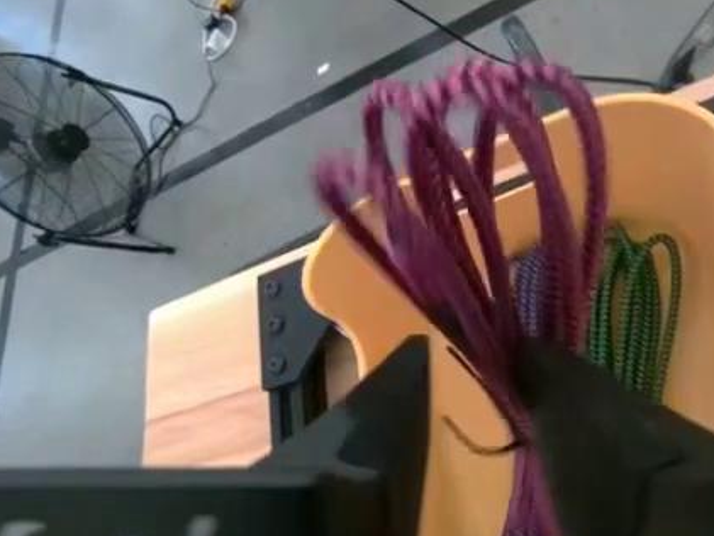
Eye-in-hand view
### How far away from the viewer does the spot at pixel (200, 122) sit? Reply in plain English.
6.3 ft from the camera.

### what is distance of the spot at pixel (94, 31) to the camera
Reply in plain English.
8.5 ft from the camera.

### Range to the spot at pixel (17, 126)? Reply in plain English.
Looks like 5.3 ft.

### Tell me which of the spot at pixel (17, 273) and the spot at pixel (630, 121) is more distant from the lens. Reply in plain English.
Probably the spot at pixel (17, 273).

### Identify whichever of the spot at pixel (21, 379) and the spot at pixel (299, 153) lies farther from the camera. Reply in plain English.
The spot at pixel (21, 379) is further.

